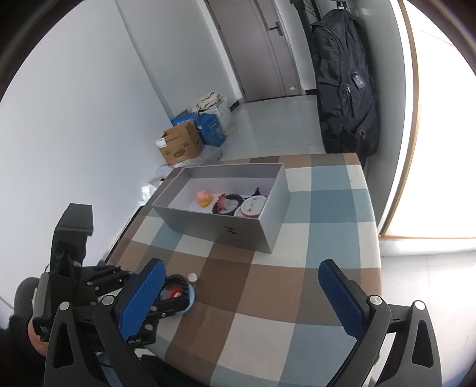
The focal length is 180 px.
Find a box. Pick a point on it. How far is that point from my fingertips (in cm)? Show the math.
Where the fingertips would meet: at (244, 257), depth: about 12.9 cm
Box: at (181, 212), depth: about 23.2 cm
Forward = object depth - fingertip depth = 23.2 - 12.9 = 10.3 cm
Right of the fingertips: about -8.2 cm
Down from the fingertips: about -2.9 cm
Distance = sqrt(forward^2 + right^2 + down^2) = sqrt(10.3^2 + (-8.2)^2 + (-2.9)^2) = 13.5 cm
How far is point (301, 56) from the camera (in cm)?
161.9
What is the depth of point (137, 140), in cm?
104.2
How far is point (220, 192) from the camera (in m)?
0.325
